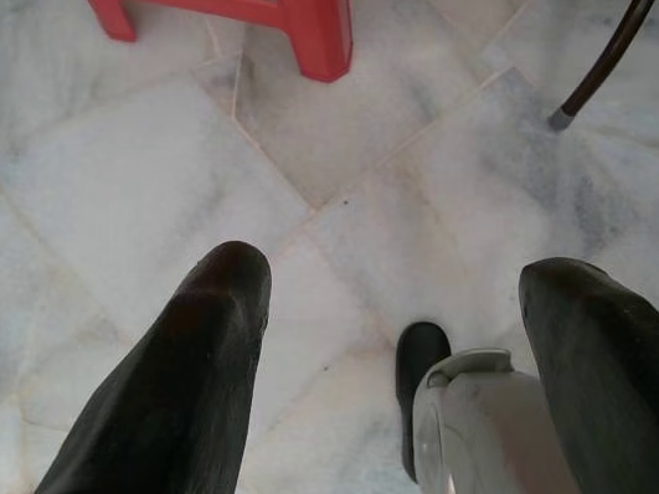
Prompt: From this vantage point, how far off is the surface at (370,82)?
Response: Roughly 675mm from the viewpoint.

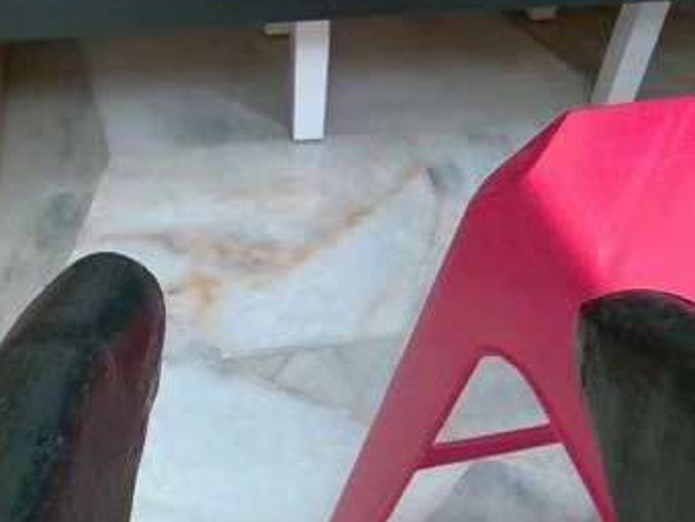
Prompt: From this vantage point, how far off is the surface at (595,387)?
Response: Roughly 101mm from the viewpoint.

